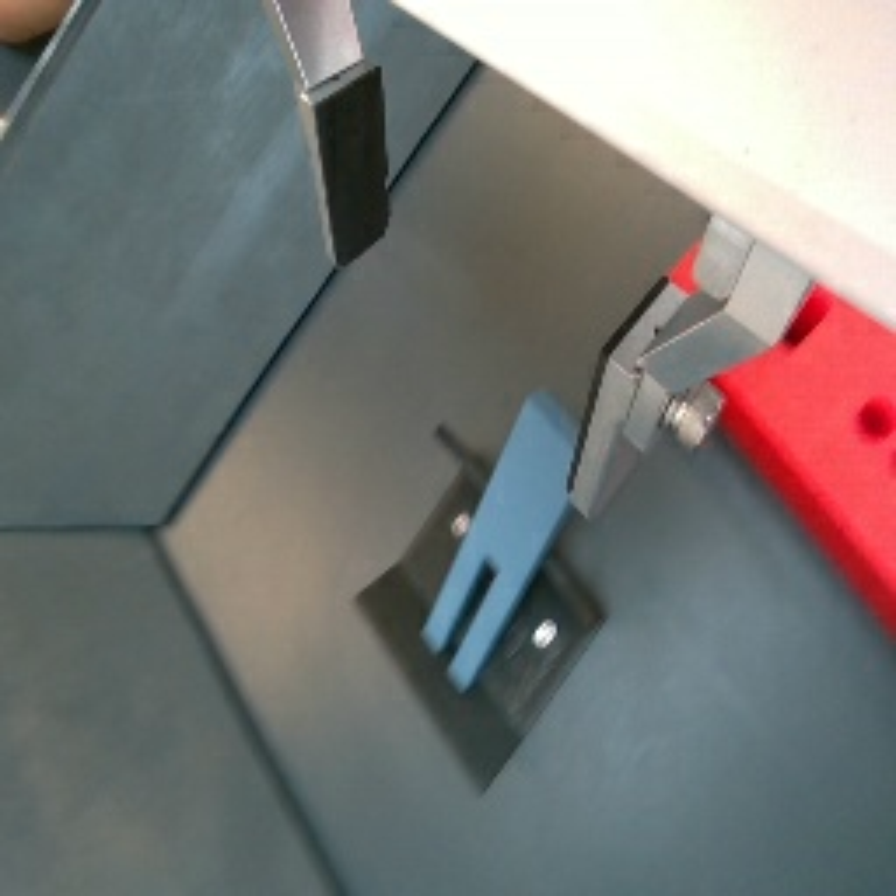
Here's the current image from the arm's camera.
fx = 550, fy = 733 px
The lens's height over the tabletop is 37 centimetres.
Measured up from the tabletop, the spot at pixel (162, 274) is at 7 centimetres.
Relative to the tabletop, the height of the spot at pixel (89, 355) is 8 centimetres.
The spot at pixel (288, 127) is 6 centimetres above the tabletop.
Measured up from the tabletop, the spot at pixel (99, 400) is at 6 centimetres.
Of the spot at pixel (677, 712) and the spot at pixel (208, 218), the spot at pixel (677, 712) is lower.
